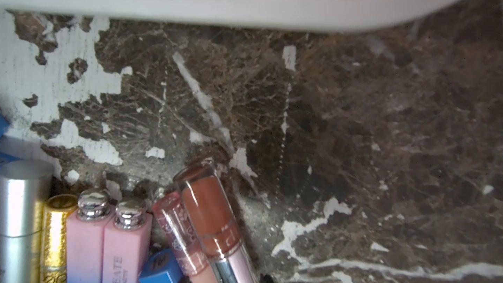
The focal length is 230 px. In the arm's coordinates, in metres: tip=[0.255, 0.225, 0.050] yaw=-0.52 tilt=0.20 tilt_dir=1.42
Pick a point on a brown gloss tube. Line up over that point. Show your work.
Brown gloss tube: at (210, 213)
Spot straight below the gripper: (228, 227)
Offset right in the picture ≈ -0.009 m
Offset up in the picture ≈ 0.008 m
Picture right, in the arm's axes = (cos(yaw), sin(yaw)) = (cos(-0.52), sin(-0.52)) = (0.868, -0.497)
Picture up, in the arm's axes = (-sin(yaw), cos(yaw)) = (0.497, 0.868)
Move = offset right × picture right + offset up × picture up = -0.009 × (0.868, -0.497) + 0.008 × (0.497, 0.868) = (-0.004, 0.011) m
New position = tip + move = (0.255, 0.225) + (-0.004, 0.011) = (0.251, 0.236) m
Distance to move = √((-0.004)² + 0.011²) = 0.012 m
Lined up already (within 0.02 m)? 0.012 < 0.02, so yes
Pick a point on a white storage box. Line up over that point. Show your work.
White storage box: at (218, 4)
Spot straight below the gripper: (228, 227)
Offset right in the picture ≈ -0.001 m
Offset up in the picture ≈ 0.086 m
Picture right, in the arm's axes = (cos(yaw), sin(yaw)) = (cos(-0.52), sin(-0.52)) = (0.868, -0.497)
Picture up, in the arm's axes = (-sin(yaw), cos(yaw)) = (0.497, 0.868)
Move = offset right × picture right + offset up × picture up = -0.001 × (0.868, -0.497) + 0.086 × (0.497, 0.868) = (0.042, 0.075) m
New position = tip + move = (0.255, 0.225) + (0.042, 0.075) = (0.297, 0.300) m
Distance to move = √(0.042² + 0.075²) = 0.086 m
Lined up already (within 0.02 m)? 0.086 ≥ 0.02, so no
